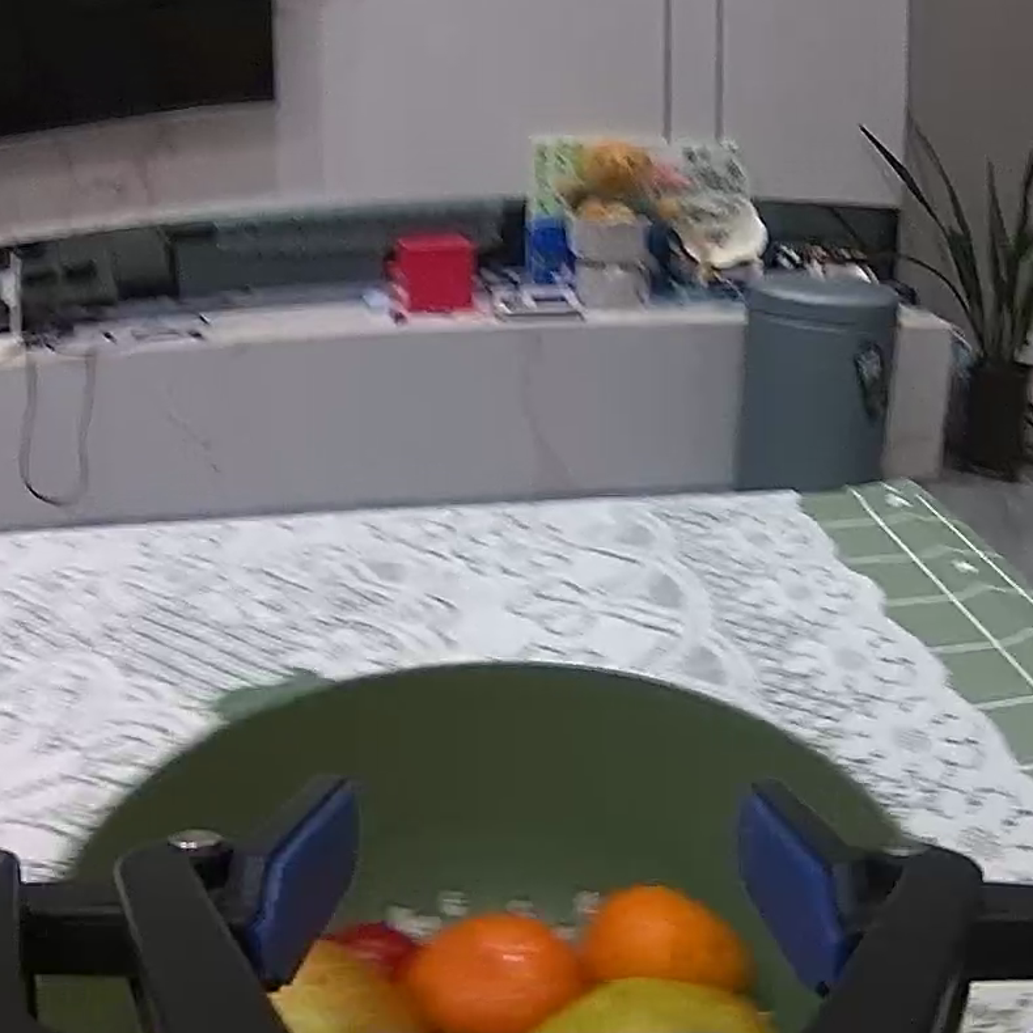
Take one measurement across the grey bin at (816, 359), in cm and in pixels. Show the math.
Actual span ~ 23.3 cm
Opposite edges: (743, 380), (889, 389)
Span in pixels = sqrt((889 - 743)**2 + (389 - 380)**2) = 146 px
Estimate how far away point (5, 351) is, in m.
1.545
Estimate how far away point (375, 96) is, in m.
1.632
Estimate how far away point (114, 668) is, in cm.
43.6
